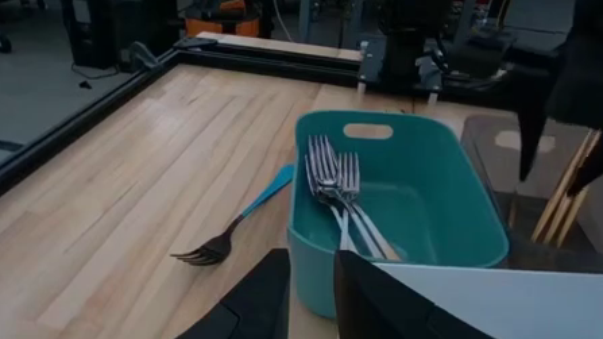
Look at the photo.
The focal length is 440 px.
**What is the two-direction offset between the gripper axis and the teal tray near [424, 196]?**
right by 13.7 centimeters, down by 9.4 centimeters

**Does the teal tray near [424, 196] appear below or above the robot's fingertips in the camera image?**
above

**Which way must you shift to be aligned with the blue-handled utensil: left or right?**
left

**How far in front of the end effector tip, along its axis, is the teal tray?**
32.1 centimeters

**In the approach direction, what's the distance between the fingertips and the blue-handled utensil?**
23.8 centimeters

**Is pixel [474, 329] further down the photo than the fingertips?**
yes

